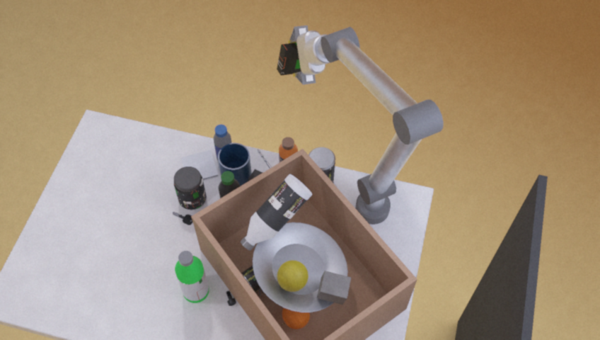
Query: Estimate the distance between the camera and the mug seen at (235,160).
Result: 1.81 m.
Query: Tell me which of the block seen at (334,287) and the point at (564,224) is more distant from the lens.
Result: The more distant is the point at (564,224).
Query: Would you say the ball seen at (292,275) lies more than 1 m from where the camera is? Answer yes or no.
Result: yes
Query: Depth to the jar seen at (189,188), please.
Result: Roughly 1.66 m.
